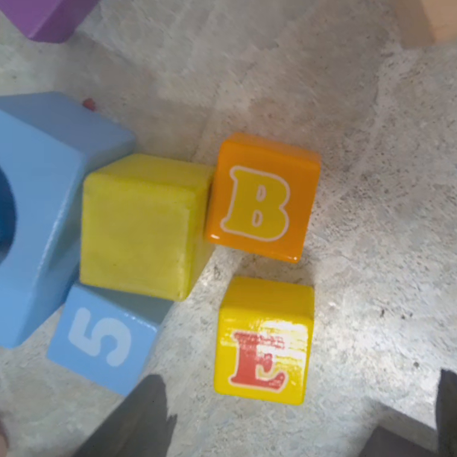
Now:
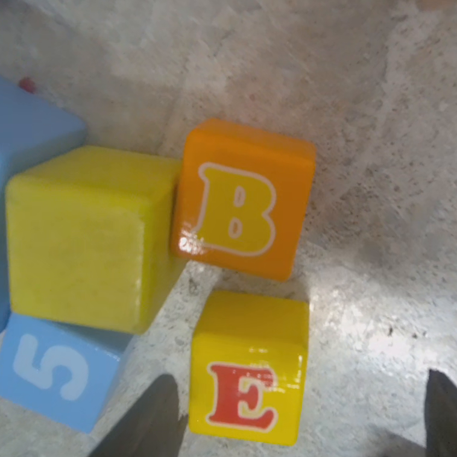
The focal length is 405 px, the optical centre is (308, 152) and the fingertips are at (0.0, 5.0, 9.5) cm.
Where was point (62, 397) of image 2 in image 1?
[107, 363]
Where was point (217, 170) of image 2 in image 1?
[244, 171]
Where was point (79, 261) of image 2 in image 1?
[136, 240]
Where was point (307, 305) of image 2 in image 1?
[312, 289]
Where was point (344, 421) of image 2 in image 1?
[343, 394]
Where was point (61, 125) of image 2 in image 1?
[119, 136]
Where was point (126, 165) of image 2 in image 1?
[172, 167]
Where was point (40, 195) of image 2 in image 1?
[111, 188]
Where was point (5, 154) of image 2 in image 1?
[86, 156]
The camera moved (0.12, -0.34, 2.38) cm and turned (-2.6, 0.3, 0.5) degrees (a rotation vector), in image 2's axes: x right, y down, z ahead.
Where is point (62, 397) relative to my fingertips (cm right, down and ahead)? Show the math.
Same point in image 1: (107, 363)
Lens distortion: small
With the camera's turn undone = (107, 363) rotated by (2.6, -0.3, -0.5) degrees = (111, 342)
Disparity in y = 342 − 397 = -55 px
Pixels from centre = 342 − 152 = 190 px
Depth = (focal length × move down − pixels from centre × move ahead) ÷ disparity = (405 × (-0.34) − 190 × 2.38) ÷ (-55) = (-137.7 − 452.2) ÷ (-55) = -589.9 ÷ (-55) = 10.7 cm
Right of the camera ≈ -6.5 cm
Down from the camera ≈ 6.1 cm
From the fingertips = (right, down, depth) − fingertips = (-6.5, 6.1, 10.7) − (0.0, 5.0, 9.5) = (-6.5, 1.1, 1.2) cm
Between the fingers? no
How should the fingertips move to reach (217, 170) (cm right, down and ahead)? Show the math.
Same point in image 1: (244, 171)
Lens distortion: small
With the camera's turn undone = (244, 171) rotated by (2.6, -0.3, -0.5) degrees = (242, 153)
Disparity in x = 242 − 217 = 25 px
Pixels from centre = 242 − 308 = -66 px
Depth = (focal length × move right − pixels from centre × move ahead) ÷ disparity = (405 × 0.12 − (-66) × 2.38) ÷ 25 = (48.6 − (-157.08)) ÷ 25 = 205.68 ÷ 25 = 8.2 cm
Right of the camera = (x − centre x) × depth ÷ focal length = (217 − 308) × 8.2 ÷ 405 = -1.8 cm
Down from the camera = (y − centre y) × depth ÷ focal length = (170 − 152) × 8.2 ÷ 405 = 0.4 cm
From the fingertips = (right, down, depth) − fingertips = (-1.8, 0.4, 8.2) − (0.0, 5.0, 9.5) = (-1.8, -4.6, -1.3) cm
Between the fingers? no
